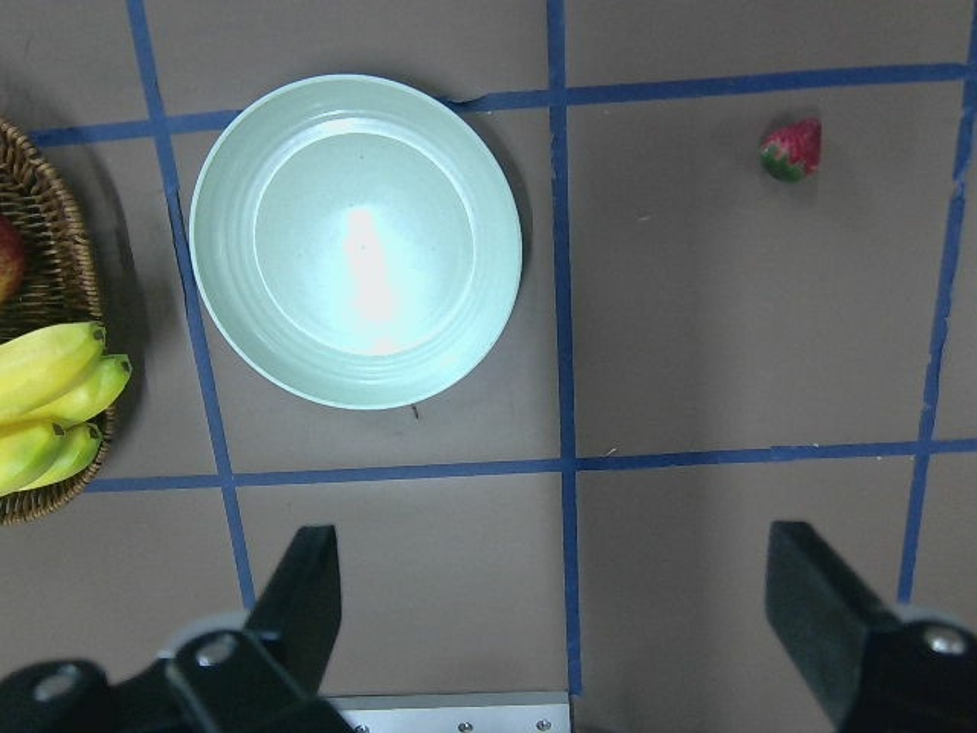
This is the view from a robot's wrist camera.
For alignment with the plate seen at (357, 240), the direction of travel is left.
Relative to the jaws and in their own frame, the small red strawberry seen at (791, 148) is 14.7 centimetres to the right, 10.7 centimetres up and 27.6 centimetres forward.
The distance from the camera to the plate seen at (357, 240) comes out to 43.9 centimetres.
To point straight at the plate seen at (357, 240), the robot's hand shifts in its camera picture up.
